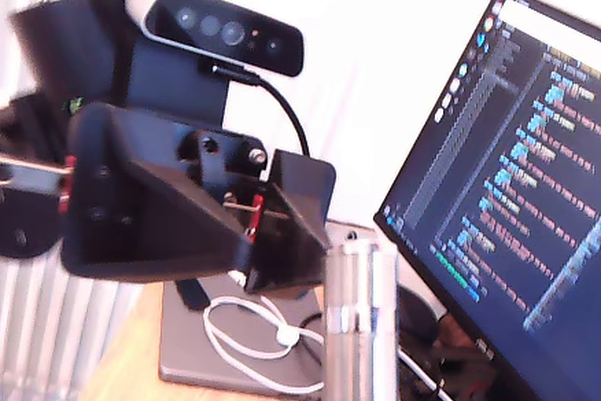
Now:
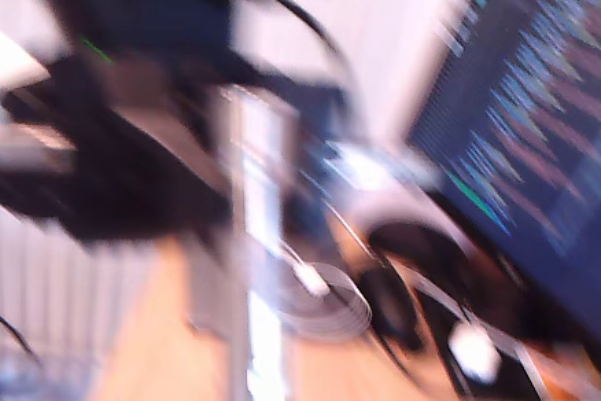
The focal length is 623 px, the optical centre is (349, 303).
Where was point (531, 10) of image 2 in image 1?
[512, 88]
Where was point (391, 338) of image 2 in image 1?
out of view
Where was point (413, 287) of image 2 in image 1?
hidden
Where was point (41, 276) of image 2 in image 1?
[11, 305]
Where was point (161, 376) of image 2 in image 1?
out of view
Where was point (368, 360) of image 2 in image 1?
out of view
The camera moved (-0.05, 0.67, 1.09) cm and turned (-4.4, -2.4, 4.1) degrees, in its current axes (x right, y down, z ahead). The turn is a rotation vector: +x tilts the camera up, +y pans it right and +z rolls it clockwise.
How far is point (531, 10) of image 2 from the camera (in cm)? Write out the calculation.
In image 1: (512, 88)
Lens distortion: small
With the camera's turn undone = (512, 88) rotated by (4.4, 2.4, -4.1) degrees = (527, 17)
Shift in y = 17 − 10 = 7 px, too small to triangulate
Depth ≈ 70.3 cm
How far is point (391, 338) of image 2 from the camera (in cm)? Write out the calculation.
In image 1: out of view, so can't triangulate
Depth ≈ 78.8 cm
